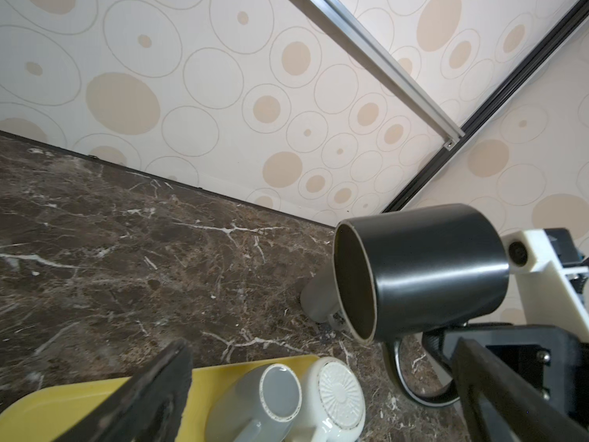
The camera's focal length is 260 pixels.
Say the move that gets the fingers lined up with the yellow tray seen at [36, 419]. left by 25.2 cm / down by 17.4 cm
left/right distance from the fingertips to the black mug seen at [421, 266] right by 6.0 cm
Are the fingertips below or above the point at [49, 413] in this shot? above
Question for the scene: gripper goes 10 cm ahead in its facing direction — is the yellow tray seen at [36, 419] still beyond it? no
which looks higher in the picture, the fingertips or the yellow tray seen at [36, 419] the fingertips
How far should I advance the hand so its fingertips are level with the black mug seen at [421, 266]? about 6.3 cm
